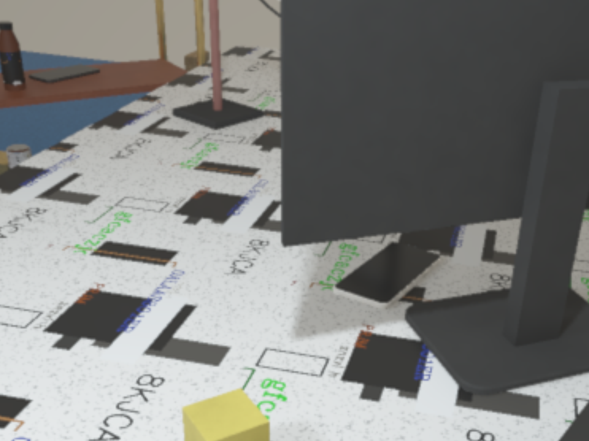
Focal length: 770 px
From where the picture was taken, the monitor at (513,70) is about 668 millimetres away.
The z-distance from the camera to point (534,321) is 762 millimetres.
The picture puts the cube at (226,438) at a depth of 585 millimetres.
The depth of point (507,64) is 663 millimetres.
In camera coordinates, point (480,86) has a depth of 664 millimetres.
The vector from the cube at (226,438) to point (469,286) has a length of 425 millimetres.
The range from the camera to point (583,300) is 857 millimetres.
